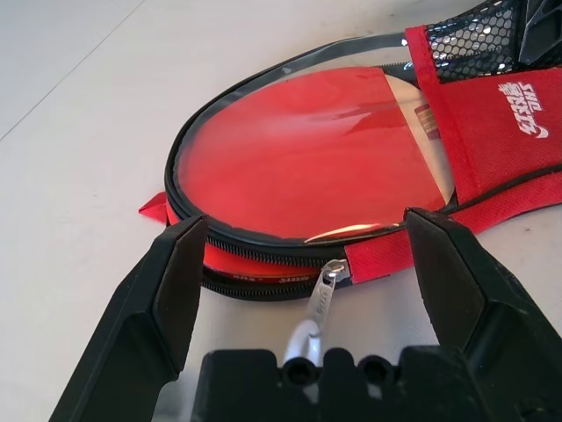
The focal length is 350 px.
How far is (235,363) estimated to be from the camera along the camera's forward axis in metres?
0.061

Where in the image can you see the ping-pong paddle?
(306, 149)

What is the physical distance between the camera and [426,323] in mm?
145

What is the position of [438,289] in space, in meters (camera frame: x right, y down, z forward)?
(0.042, 0.021, 0.093)

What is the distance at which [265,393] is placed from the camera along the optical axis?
55 millimetres

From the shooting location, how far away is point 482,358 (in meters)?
0.076

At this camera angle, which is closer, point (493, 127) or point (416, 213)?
point (416, 213)

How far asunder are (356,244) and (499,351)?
0.073 m

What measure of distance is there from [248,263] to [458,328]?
9.3 cm

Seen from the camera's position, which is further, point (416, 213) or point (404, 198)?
point (404, 198)

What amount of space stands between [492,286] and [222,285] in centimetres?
11.7

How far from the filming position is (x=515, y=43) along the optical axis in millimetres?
188

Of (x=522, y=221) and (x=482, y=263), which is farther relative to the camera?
(x=522, y=221)

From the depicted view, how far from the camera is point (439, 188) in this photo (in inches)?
6.14

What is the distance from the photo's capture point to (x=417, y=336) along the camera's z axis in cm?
14.3

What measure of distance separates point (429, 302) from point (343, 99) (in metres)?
0.131

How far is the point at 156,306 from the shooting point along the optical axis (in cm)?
7.8

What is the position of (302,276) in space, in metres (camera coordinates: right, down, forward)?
(0.009, 0.028, 0.150)
